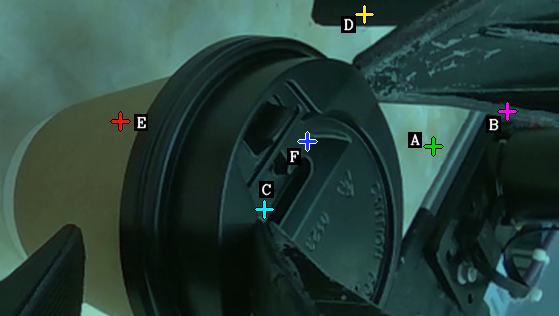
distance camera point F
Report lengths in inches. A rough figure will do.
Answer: 6 inches.
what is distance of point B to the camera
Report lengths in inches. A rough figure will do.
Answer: 8 inches.
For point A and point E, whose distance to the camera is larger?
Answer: Point A.
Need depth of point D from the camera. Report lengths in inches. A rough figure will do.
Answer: 8 inches.
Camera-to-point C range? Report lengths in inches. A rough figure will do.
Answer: 6 inches.
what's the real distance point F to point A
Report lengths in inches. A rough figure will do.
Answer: 11 inches.
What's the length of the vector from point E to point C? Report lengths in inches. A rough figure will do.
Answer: 2 inches.
